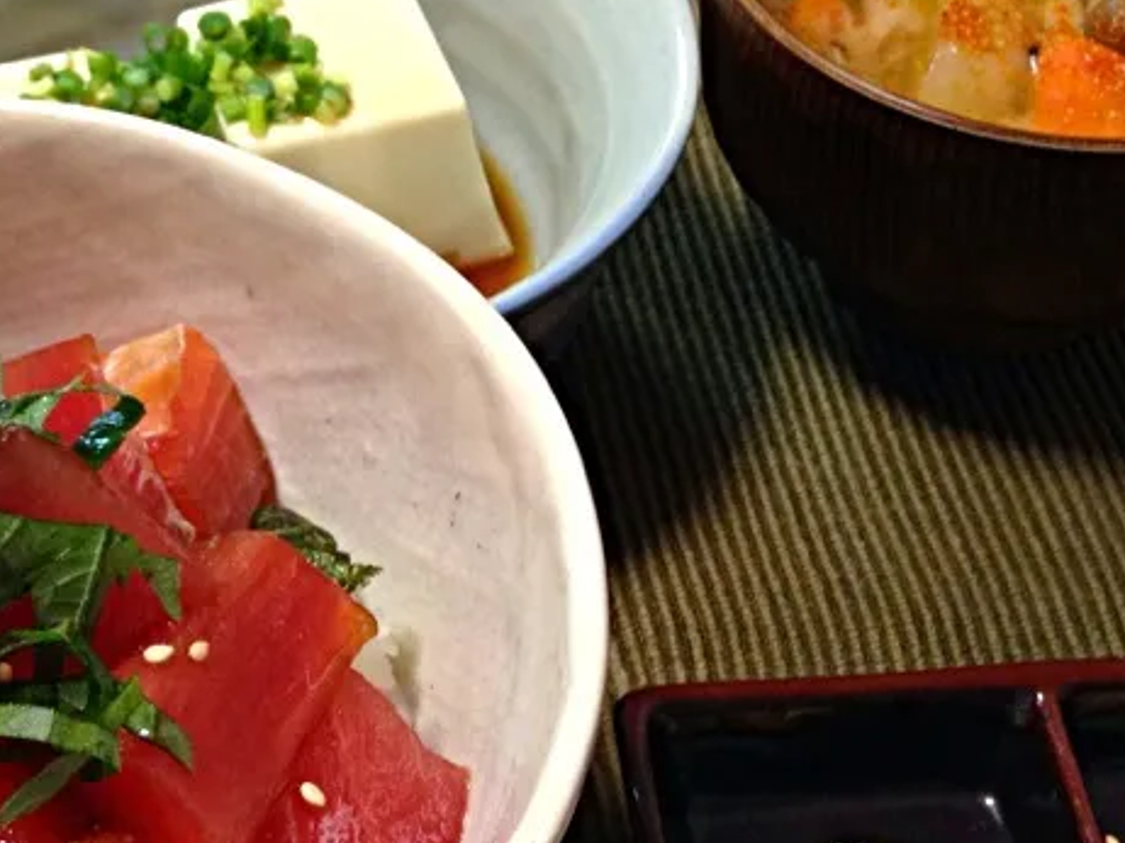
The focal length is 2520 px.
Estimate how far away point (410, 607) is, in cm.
31.1
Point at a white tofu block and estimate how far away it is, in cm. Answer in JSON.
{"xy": [378, 127], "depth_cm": 37.1}
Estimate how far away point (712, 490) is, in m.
0.374
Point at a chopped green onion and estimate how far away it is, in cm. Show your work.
Position in the image: (205, 71)
Edge pixels: (28, 81), (346, 84)
Size in the image = √((346 - 28)² + (84 - 81)²) = 318 px
Physical size ≈ 4.8 cm
Depth = focal length · physical size / size in the image = 2520 · 4.8 / 318 = 38.0 cm
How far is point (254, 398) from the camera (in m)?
0.319
